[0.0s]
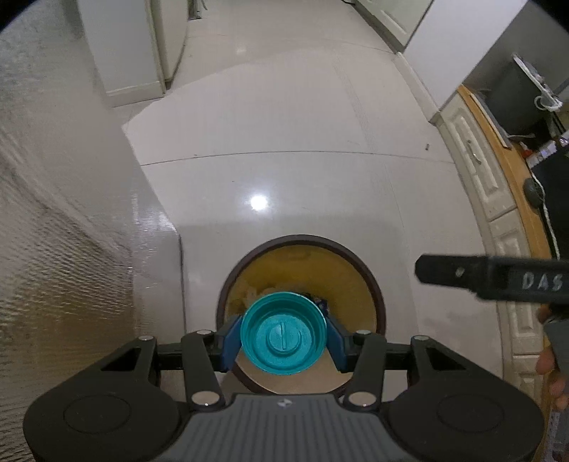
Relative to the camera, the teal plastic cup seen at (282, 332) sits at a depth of 15.0 centimeters.
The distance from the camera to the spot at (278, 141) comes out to 73.9 centimeters.
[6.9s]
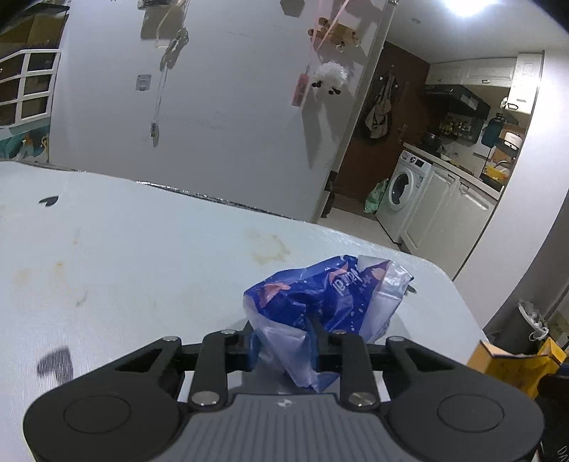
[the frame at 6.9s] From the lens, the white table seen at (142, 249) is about 20.2 centimeters away.
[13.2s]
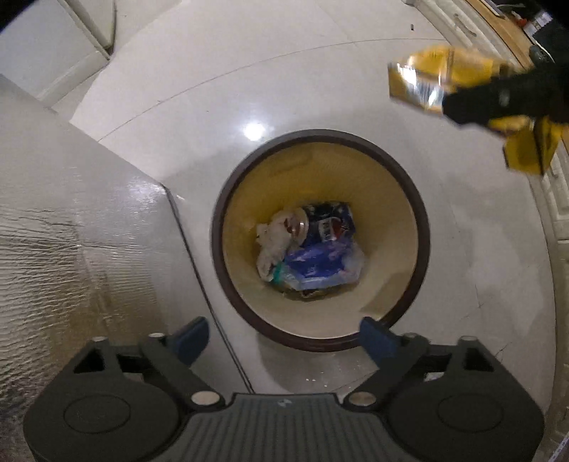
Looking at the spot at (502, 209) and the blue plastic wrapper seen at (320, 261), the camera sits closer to the blue plastic wrapper seen at (320, 261).
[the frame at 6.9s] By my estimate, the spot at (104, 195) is 25.3 centimeters from the camera.
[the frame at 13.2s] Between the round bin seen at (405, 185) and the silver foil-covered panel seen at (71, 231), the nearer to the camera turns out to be the silver foil-covered panel.
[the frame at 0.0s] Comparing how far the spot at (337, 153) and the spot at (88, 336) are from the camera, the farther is the spot at (337, 153).
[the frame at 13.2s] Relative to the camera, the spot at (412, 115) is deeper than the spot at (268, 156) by 26.1 centimeters.
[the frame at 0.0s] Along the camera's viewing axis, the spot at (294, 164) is 72.5 centimeters out.
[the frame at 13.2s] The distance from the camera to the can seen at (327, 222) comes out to 43.2 centimeters.
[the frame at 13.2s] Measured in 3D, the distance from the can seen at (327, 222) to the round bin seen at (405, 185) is 17.0 centimeters.
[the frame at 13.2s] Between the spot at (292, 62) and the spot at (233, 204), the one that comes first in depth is the spot at (233, 204).
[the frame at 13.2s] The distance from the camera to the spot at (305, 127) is 53.3 centimeters.
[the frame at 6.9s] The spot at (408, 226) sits 214.9 centimeters from the camera.
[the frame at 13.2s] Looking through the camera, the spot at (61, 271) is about 13.2 centimeters away.
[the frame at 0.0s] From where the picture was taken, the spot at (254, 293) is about 50.7 centimeters away.
